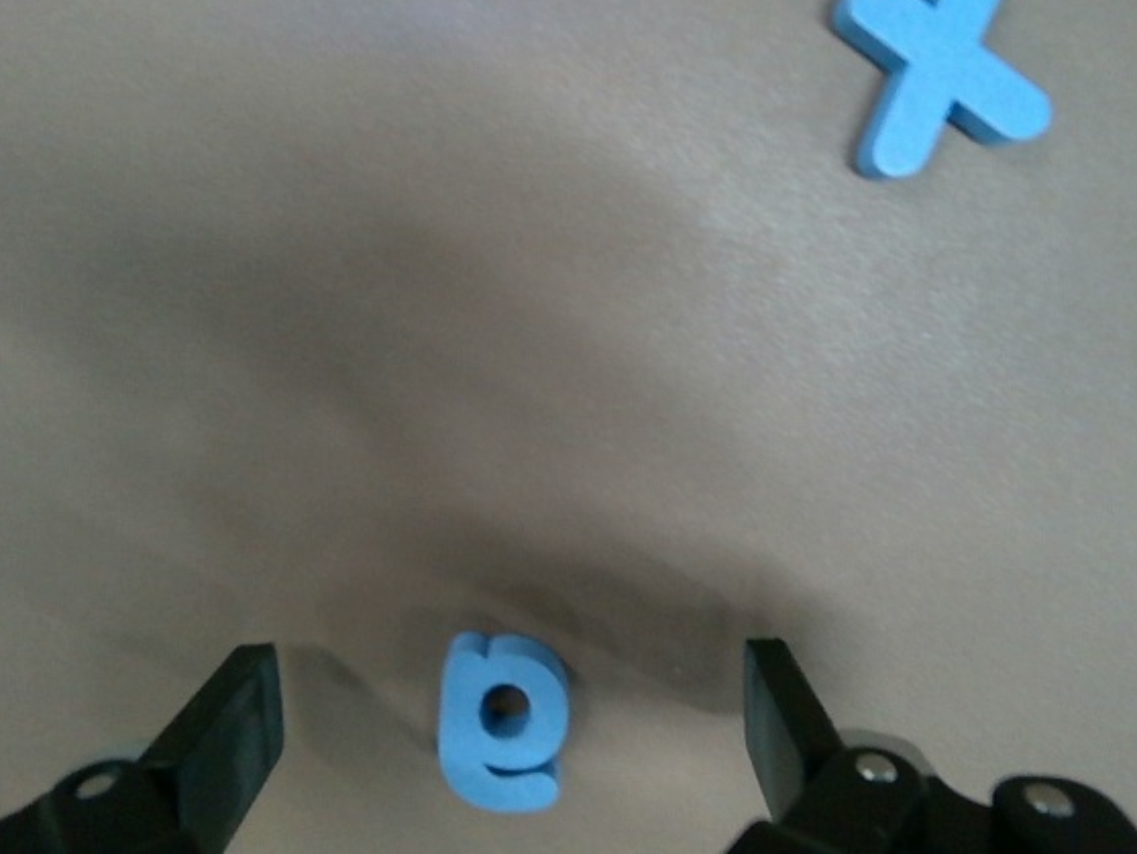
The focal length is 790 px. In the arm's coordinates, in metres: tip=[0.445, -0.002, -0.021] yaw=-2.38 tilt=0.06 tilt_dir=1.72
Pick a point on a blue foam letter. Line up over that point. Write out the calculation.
Blue foam letter: at (506, 718)
Spot straight below the gripper: (514, 655)
Error right in the image ≈ -0.001 m
Error up in the image ≈ -0.005 m
Image right, in the arm's axes = (cos(yaw), sin(yaw)) = (cos(-2.38), sin(-2.38)) = (-0.724, -0.690)
Image up, in the arm's axes = (-sin(yaw), cos(yaw)) = (0.690, -0.724)
Move = error right × image right + error up × image up = -0.001 × (-0.724, -0.690) + (-0.005) × (0.690, -0.724) = (-0.003, 0.004) m
New position = tip + move = (0.445, -0.002) + (-0.003, 0.004) = (0.442, 0.002) m
Distance to move = √((-0.003)² + 0.004²) = 0.005 m
Lined up to begin with (within 0.02 m)? 0.005 < 0.02, so yes
